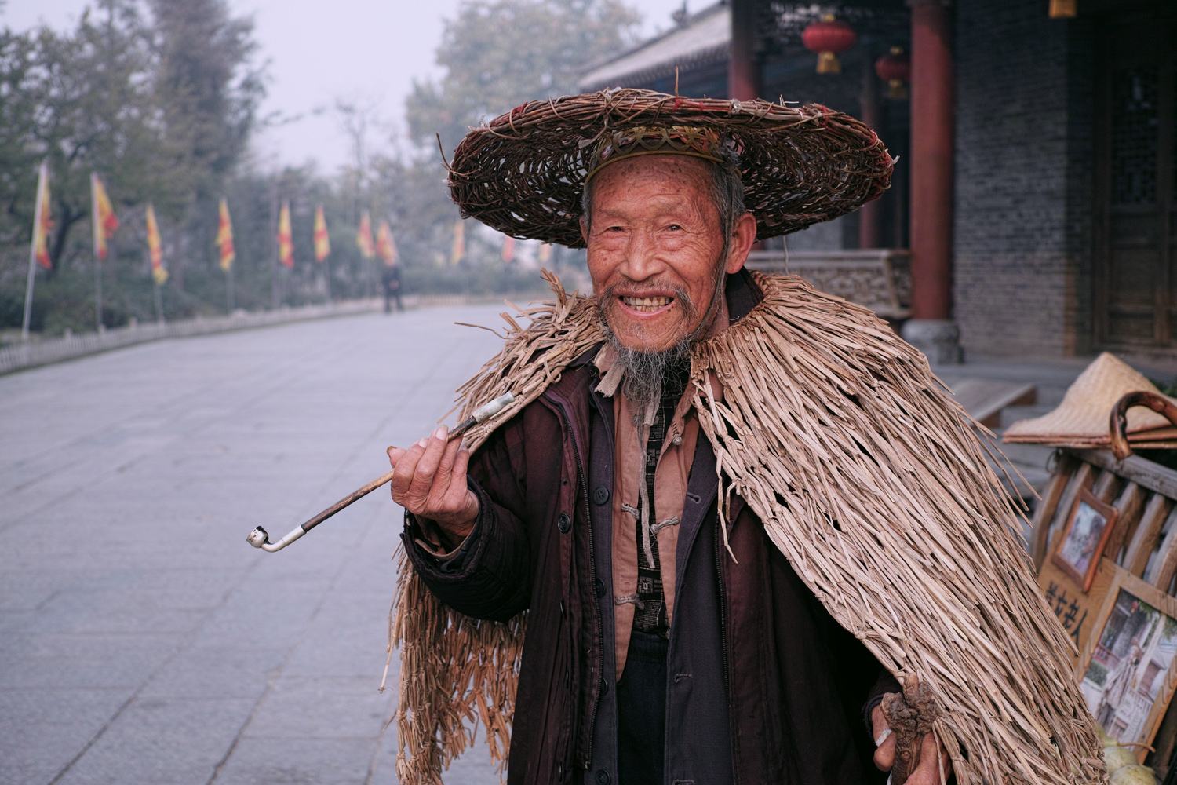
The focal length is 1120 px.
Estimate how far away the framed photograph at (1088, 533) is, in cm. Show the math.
Opposite edges: (1082, 488), (1087, 591)
Actual span ≈ 33.4 cm
Apparent span = √((1087 - 1082)² + (591 - 488)²) = 103 px
Distance = focal length · actual span / apparent span = 1120 · 33.4 / 103 = 363.2 cm
